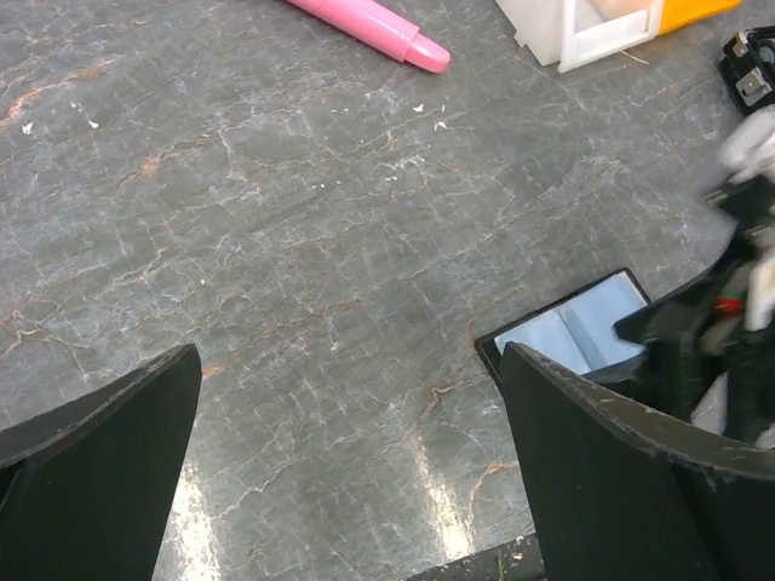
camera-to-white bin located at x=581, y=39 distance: 0.456 metres
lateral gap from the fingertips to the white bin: 0.200 metres right
